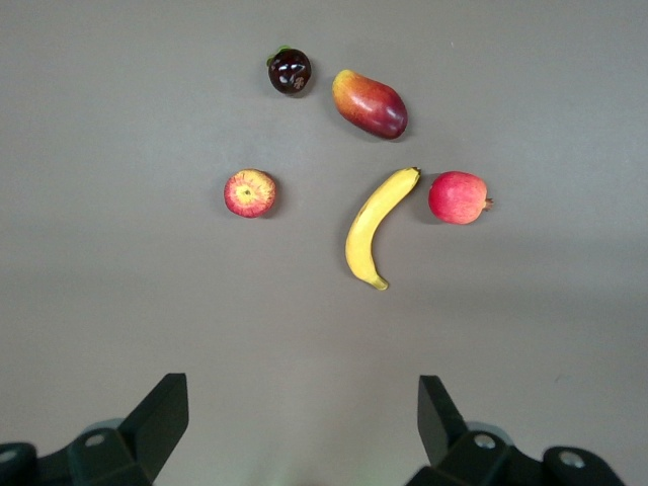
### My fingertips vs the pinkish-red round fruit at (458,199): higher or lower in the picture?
Lower

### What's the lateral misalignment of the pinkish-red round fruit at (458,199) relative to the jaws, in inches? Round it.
Right: 7 in

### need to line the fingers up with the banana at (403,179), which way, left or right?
Right

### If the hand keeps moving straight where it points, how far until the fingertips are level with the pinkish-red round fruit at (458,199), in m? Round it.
Approx. 0.37 m

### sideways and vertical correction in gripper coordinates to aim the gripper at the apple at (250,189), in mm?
Left: 99 mm, then up: 109 mm

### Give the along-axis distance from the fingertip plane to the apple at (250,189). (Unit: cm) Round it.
Approx. 40 cm

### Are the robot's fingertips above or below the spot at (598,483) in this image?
Above

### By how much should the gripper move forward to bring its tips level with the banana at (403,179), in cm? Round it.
Approx. 41 cm

